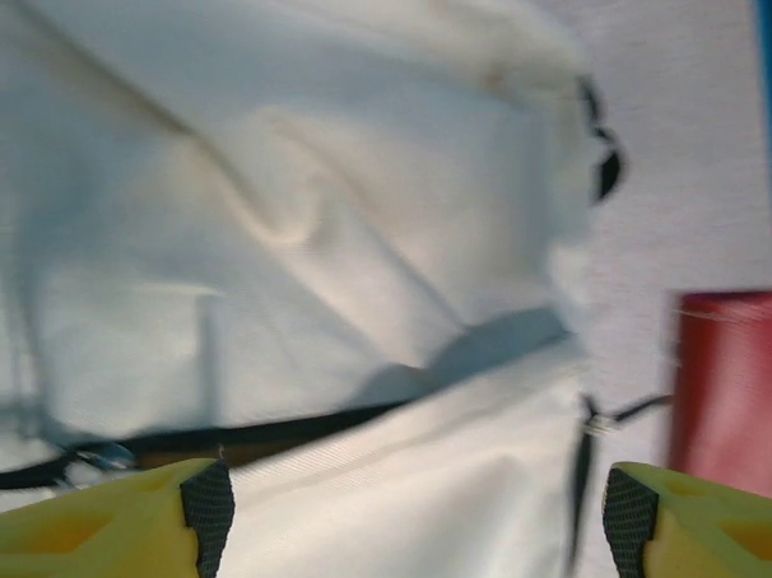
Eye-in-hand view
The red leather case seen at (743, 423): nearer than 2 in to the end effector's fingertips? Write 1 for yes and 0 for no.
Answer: 0
